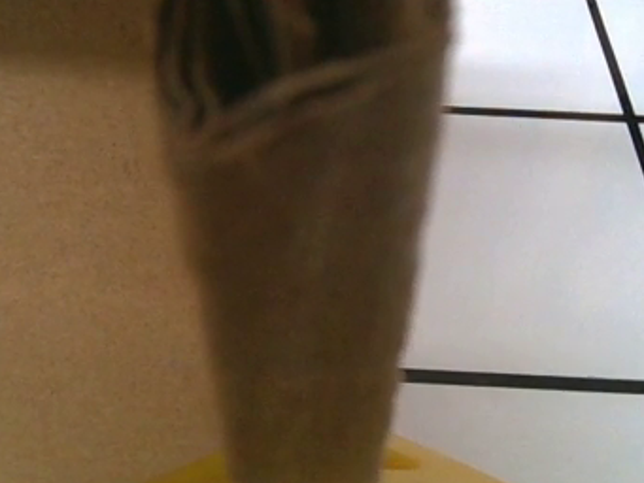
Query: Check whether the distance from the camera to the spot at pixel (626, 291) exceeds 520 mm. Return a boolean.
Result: false
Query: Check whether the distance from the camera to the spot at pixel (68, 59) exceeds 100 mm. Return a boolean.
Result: false
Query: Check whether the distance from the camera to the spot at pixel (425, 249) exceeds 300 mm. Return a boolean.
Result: false
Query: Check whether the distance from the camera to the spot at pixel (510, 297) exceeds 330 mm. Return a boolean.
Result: false
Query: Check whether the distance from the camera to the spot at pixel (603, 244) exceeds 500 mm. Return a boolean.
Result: false
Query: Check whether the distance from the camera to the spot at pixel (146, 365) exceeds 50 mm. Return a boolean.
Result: true
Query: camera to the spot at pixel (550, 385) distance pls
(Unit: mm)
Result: 195 mm
